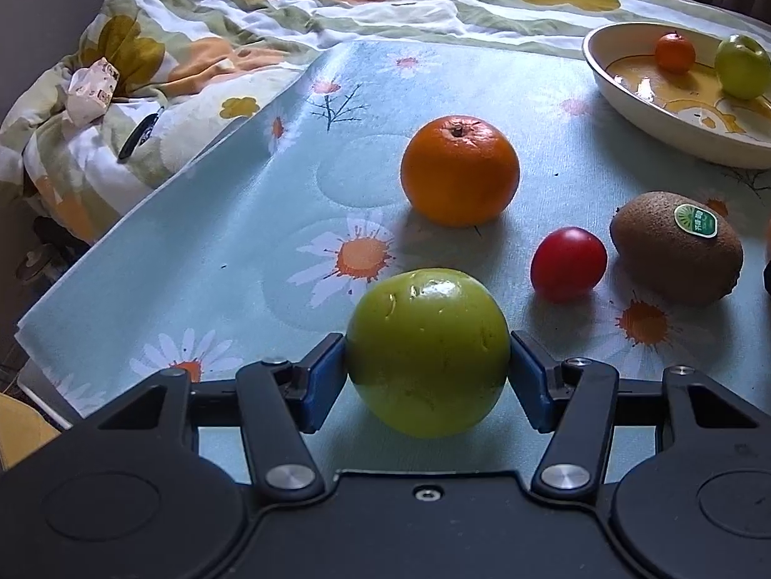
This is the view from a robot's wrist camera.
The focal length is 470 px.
On screen, must the mandarin at pixel [458, 166] move down or up to reach the large green apple at pixel [426, 340]?
Down.
Pretend the robot grabs the mandarin at pixel [458, 166] and brings it to the bowl at pixel [693, 103]. Does the gripper carry it left or right in the frame?
Right.
vertically in the picture, does the large green apple at pixel [426, 340] go down or up to reach the bowl at pixel [693, 103]?
Up.
To get to the bowl at pixel [693, 103], must the large green apple at pixel [426, 340] move right or left in the picture?
Right.
Moving the daisy-print cloth at pixel [252, 256] toward the mandarin at pixel [458, 166]: up or down, as seen in the picture?
Up.
